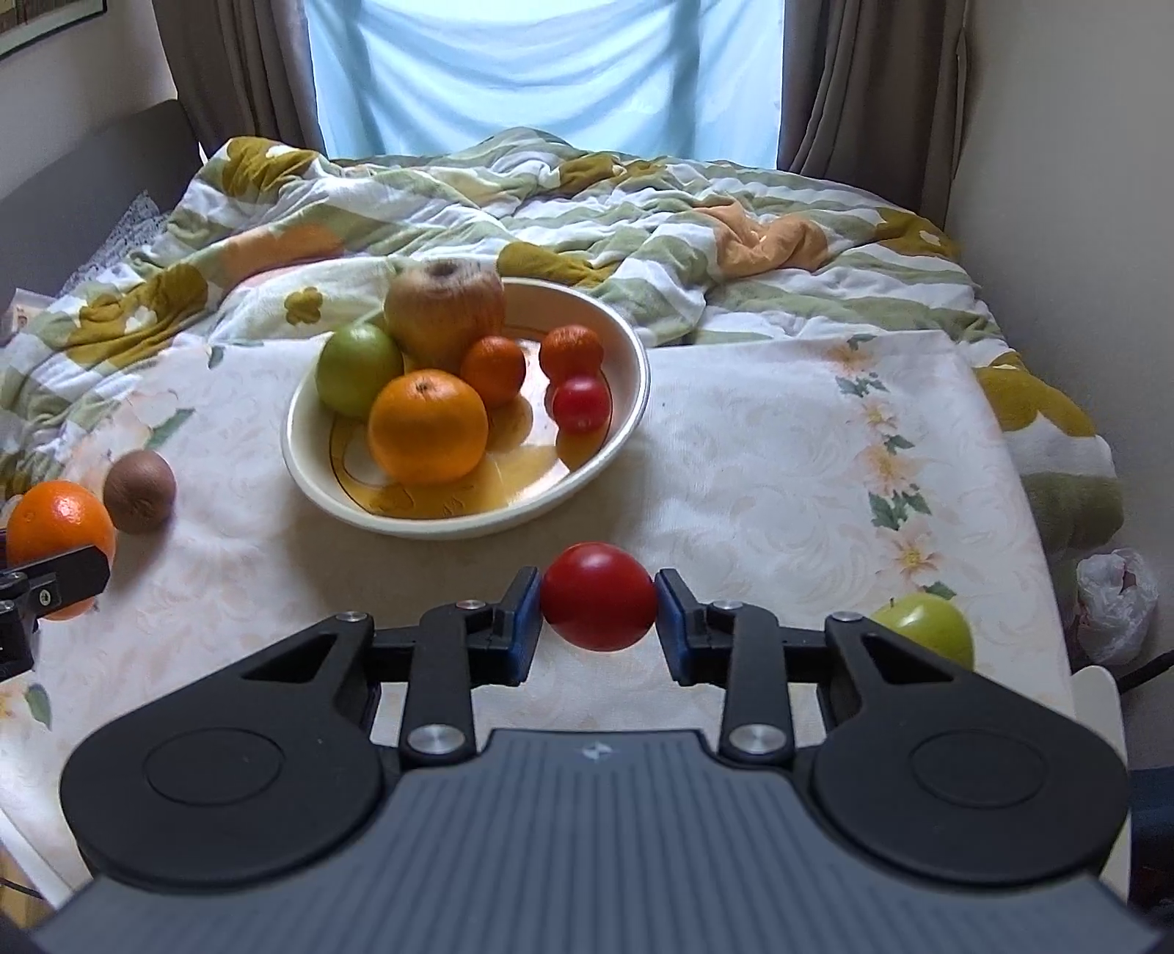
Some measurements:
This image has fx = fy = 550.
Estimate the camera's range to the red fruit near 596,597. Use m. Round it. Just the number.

0.12

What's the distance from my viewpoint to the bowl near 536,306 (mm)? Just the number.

338

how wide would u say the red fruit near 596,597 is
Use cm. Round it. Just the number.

3

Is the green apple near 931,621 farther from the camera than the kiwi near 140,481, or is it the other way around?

kiwi

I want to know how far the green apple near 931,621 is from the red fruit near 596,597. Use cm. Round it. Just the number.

12

